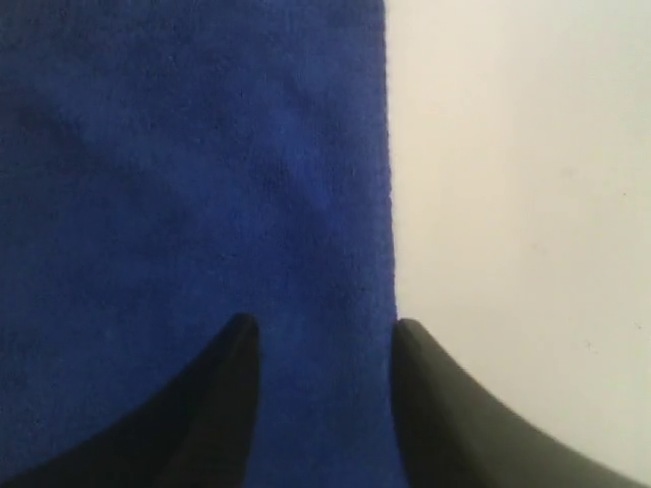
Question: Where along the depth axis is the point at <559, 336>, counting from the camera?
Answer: 6.0 in

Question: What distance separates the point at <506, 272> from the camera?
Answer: 6.0 in

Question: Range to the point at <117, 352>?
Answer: 5.4 in

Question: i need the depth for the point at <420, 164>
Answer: 6.0 in

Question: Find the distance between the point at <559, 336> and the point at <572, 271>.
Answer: 0.8 in

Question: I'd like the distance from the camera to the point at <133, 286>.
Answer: 5.4 in

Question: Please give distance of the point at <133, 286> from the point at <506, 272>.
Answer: 4.2 in

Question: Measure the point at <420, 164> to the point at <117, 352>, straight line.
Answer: 4.0 in

